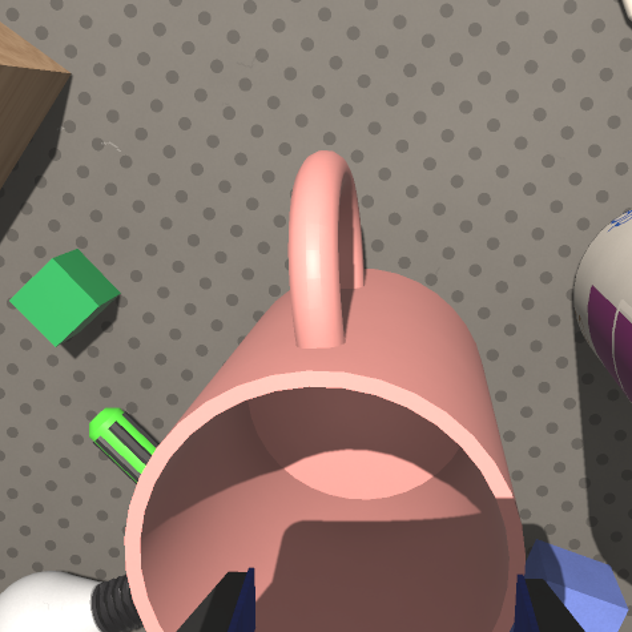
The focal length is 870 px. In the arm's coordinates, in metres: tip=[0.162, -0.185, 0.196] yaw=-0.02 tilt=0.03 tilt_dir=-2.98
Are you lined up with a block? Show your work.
Block: at (579, 588)
Going straight down, the gripper lands at: (400, 392)
Gap right in the picture ≈ 0.054 m
Gap up in the picture ≈ -0.052 m
Picture right, in the arm's axes = (cos(yaw), sin(yaw)) = (cos(-0.02), sin(-0.02)) = (1.000, -0.020)
Picture up, in the arm's axes = (-sin(yaw), cos(yaw)) = (0.020, 1.000)
Move = gap right × picture right + gap up × picture up = 0.054 × (1.000, -0.020) + (-0.052) × (0.020, 1.000) = (0.053, -0.053) m
New position = tip + move = (0.162, -0.185) + (0.053, -0.053) = (0.215, -0.238) m
Distance to move = √(0.053² + (-0.053)²) = 0.075 m
Lined up (within 0.02 m)? 0.075 ≥ 0.02, so no
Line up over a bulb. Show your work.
Bulb: at (63, 608)
Going straight down, the gripper lands at: (400, 392)
Gap right in the picture ≈ -0.099 m
Gap up in the picture ≈ -0.063 m
Picture right, in the arm's axes = (cos(yaw), sin(yaw)) = (cos(-0.02), sin(-0.02)) = (1.000, -0.020)
Picture up, in the arm's axes = (-sin(yaw), cos(yaw)) = (0.020, 1.000)
Move = gap right × picture right + gap up × picture up = -0.099 × (1.000, -0.020) + (-0.063) × (0.020, 1.000) = (-0.100, -0.061) m
New position = tip + move = (0.162, -0.185) + (-0.100, -0.061) = (0.062, -0.246) m
Distance to move = √((-0.100)² + (-0.061)²) = 0.117 m
Lined up before the move (within 0.02 m)? 0.117 ≥ 0.02, so no
